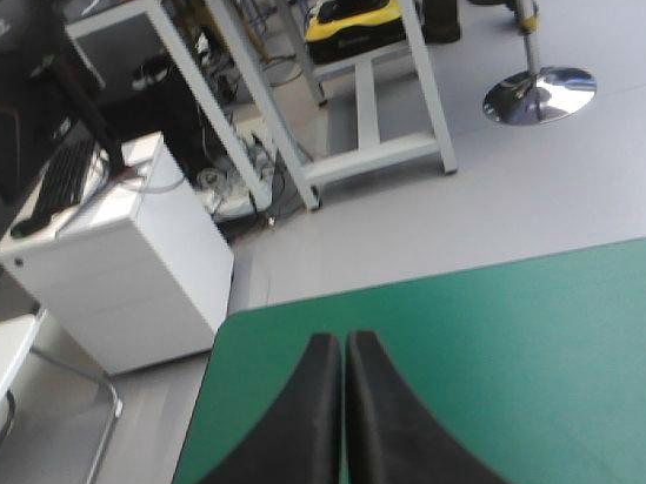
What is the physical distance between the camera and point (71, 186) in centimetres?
172.3

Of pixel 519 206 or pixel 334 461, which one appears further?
pixel 519 206

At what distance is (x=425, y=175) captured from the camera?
2151 mm

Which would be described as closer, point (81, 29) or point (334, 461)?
point (334, 461)

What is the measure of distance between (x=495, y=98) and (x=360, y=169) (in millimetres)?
652

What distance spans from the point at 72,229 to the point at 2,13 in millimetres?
613

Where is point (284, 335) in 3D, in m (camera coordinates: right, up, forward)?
(-0.045, -0.109, 0.686)

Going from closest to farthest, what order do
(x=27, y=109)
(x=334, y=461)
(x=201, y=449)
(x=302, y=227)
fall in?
(x=334, y=461) → (x=201, y=449) → (x=27, y=109) → (x=302, y=227)

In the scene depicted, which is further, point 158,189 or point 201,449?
point 158,189

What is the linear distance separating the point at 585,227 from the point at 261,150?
4.546 ft

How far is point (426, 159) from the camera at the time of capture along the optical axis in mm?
2226

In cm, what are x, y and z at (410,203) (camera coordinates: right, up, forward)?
(31.0, 13.6, 205.4)

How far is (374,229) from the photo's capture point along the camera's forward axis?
2.006 meters

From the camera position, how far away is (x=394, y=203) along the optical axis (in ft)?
6.838

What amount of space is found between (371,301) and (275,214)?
1632mm

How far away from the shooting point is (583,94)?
216.6cm

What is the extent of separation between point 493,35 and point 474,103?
2.124 feet

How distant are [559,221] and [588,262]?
46.71 inches

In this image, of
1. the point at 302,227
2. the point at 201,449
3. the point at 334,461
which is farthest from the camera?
the point at 302,227

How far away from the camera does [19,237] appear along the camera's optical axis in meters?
1.640

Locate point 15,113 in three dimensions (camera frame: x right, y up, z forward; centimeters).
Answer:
(-78.8, 33.3, 152.1)

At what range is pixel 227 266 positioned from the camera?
2086mm

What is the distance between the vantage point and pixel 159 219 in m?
1.702
